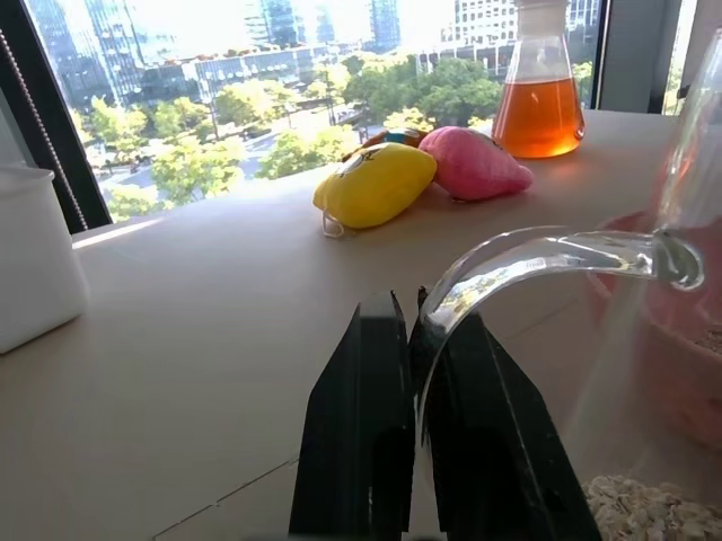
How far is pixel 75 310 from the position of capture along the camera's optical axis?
0.320 m

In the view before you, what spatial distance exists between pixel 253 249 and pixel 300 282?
0.295ft

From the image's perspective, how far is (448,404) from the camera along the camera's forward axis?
6.7 cm

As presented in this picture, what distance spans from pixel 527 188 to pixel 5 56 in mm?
655

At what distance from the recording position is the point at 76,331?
32.0 centimetres

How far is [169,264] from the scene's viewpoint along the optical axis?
0.404 m

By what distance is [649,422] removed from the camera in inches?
6.80

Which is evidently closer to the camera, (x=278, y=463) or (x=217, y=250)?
(x=278, y=463)

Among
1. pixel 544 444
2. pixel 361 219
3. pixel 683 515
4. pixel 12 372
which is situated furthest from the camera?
pixel 361 219

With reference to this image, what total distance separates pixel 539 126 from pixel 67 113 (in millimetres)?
613

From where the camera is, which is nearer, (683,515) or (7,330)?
(683,515)

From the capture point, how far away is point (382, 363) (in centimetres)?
6.9

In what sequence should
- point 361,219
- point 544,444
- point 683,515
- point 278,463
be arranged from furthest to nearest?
1. point 361,219
2. point 278,463
3. point 683,515
4. point 544,444

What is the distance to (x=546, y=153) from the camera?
20.33 inches

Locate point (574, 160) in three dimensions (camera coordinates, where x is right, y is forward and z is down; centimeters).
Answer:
(23.9, 50.7, -12.6)

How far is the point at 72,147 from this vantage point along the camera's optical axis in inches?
23.45

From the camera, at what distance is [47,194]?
29.1 cm

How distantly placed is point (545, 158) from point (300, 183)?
30.2 centimetres

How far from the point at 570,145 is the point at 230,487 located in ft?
1.648

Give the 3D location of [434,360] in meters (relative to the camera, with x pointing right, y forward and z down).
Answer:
(0.012, 0.075, 0.015)

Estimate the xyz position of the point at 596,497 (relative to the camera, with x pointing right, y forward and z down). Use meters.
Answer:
(0.078, 0.149, 0.076)

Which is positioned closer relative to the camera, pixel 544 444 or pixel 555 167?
pixel 544 444
